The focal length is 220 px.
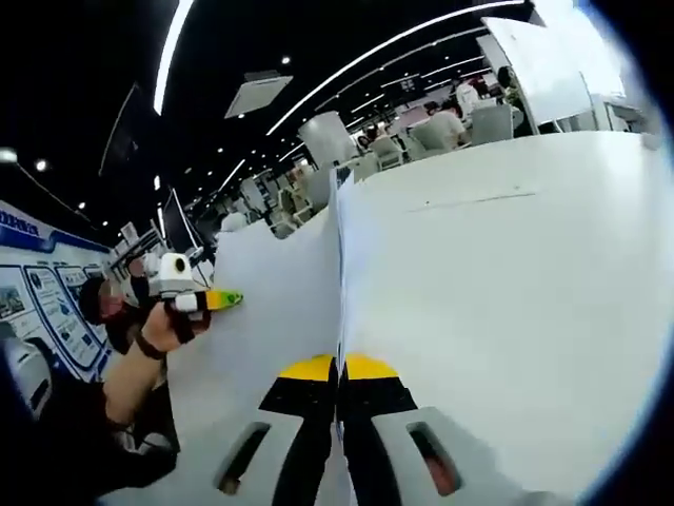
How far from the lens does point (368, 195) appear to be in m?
0.770

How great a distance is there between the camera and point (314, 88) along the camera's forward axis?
365.6cm

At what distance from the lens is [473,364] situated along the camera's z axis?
13.0 cm

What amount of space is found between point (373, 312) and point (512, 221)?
233 mm

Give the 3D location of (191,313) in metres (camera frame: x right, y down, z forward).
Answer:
(-0.215, 0.084, 0.269)

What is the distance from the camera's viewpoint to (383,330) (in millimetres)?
210

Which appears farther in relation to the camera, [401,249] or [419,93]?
[419,93]

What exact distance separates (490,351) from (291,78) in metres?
3.789

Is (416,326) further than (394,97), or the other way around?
(394,97)

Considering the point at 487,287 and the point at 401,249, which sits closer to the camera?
the point at 487,287

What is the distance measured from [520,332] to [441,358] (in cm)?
7.1

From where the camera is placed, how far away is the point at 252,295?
0.259 m

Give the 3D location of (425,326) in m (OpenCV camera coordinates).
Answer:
(0.082, 0.064, 0.187)

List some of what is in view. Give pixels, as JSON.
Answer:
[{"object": "papers", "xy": [339, 227]}]

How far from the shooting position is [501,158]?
45.6cm

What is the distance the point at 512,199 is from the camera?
280 mm

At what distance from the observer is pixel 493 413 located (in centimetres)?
8.9

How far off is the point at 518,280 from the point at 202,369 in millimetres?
457
